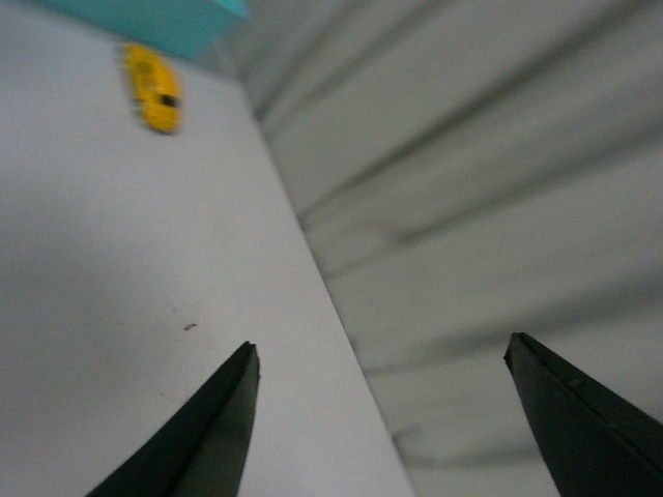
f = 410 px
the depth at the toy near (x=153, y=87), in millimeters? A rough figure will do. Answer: 396 mm
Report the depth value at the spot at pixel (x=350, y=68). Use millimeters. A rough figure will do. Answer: 461 mm
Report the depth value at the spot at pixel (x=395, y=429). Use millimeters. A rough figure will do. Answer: 519 mm
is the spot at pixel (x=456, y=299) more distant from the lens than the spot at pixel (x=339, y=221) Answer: Nope
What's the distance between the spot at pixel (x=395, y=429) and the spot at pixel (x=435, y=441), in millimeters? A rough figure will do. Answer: 51 mm
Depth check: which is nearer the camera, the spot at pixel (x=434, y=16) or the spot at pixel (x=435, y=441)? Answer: The spot at pixel (x=434, y=16)
